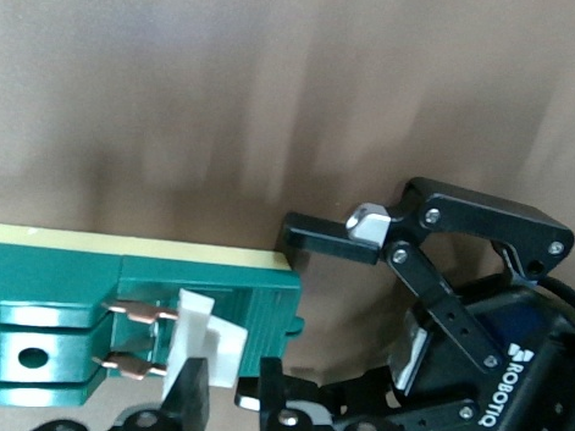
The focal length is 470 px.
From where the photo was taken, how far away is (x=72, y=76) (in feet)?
0.506

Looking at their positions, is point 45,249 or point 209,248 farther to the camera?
point 209,248

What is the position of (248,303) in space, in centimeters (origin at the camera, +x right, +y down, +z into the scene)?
(-1.5, 3.2, 17.4)

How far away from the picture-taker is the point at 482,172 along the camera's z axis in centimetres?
21.5

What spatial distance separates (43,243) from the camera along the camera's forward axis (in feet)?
0.530

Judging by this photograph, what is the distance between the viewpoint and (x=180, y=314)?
6.25 inches

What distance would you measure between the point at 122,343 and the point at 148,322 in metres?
0.014

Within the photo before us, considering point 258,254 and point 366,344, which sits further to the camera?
point 366,344

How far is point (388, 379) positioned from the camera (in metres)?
0.217

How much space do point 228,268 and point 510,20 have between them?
0.484 feet

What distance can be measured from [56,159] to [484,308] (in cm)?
16.9

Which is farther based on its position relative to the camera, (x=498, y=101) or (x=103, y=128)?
(x=498, y=101)

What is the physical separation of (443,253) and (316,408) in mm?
122

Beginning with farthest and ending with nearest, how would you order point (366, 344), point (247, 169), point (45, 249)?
point (366, 344)
point (247, 169)
point (45, 249)

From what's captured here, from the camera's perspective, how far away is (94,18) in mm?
150

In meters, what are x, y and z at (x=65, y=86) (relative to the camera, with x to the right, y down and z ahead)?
(-0.075, -0.044, 0.155)

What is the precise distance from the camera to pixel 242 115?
0.176m

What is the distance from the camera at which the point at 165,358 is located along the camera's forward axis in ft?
0.560

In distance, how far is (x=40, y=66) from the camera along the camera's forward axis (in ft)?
0.494

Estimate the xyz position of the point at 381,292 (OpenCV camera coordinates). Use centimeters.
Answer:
(4.4, 3.6, 22.6)

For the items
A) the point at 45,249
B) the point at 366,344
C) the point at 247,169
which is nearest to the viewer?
the point at 45,249

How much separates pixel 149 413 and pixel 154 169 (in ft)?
0.295

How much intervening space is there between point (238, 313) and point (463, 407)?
0.323ft
